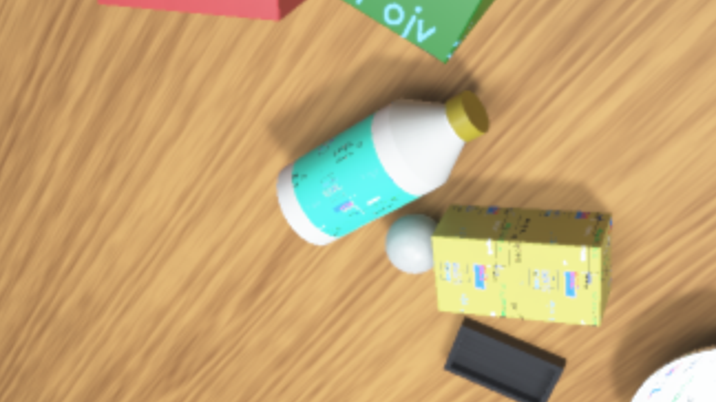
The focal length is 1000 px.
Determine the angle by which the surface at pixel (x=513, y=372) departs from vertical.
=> 89°
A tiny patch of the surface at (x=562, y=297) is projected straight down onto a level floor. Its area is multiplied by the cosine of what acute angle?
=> 0°
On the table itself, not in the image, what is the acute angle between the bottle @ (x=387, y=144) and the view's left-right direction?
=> 37°
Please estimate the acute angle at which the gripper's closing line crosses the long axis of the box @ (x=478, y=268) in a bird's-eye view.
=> 9°
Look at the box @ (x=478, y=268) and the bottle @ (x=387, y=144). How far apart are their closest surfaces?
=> 2.5 centimeters
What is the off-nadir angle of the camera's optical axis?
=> 35°
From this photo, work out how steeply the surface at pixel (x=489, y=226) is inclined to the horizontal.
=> 90°
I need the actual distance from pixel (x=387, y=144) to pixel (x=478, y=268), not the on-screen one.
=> 10.8 centimeters
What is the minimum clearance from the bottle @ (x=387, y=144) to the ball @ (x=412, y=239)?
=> 1.3 centimeters
